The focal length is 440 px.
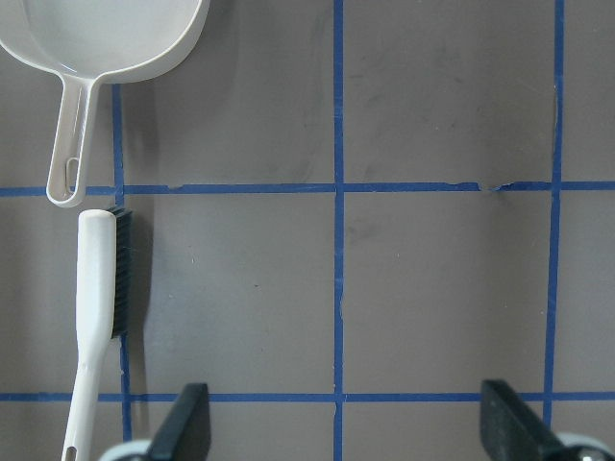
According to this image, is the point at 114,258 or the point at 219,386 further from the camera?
the point at 219,386

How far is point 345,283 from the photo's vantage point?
1.632 feet

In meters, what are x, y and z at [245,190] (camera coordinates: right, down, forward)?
(-0.075, -0.041, 0.491)

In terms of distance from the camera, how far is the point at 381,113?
0.482m

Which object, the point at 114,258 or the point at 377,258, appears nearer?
the point at 114,258

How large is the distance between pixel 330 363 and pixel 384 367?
0.204ft

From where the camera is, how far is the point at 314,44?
477 millimetres

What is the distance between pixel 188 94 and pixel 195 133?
1.65 inches

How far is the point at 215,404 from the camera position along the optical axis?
0.511 m

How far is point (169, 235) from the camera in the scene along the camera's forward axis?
49.6cm

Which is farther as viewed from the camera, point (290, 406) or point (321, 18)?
point (290, 406)

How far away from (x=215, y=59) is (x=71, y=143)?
0.171m

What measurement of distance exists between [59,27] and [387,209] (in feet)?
1.342

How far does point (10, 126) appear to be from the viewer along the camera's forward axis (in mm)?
488

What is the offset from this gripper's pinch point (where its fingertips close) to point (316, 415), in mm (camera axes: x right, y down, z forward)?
(-7, 156, 350)

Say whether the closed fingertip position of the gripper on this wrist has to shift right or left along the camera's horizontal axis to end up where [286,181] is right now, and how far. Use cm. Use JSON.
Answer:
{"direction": "left", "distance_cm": 4.0}

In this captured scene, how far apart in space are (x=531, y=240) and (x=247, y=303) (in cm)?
32.4

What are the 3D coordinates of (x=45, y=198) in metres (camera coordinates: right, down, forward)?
(-0.299, -0.033, 0.495)

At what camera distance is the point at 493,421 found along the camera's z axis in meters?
0.136

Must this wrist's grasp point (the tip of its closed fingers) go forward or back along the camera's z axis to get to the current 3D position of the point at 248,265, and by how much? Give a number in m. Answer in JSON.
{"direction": "forward", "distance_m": 0.338}

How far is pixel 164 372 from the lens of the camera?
0.510 m

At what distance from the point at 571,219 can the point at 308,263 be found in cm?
29.3

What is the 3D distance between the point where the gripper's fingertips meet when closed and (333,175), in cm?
34.9

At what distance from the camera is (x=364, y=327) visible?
50.1 centimetres

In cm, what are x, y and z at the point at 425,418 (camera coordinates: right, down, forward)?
(12.8, 21.9, 50.8)
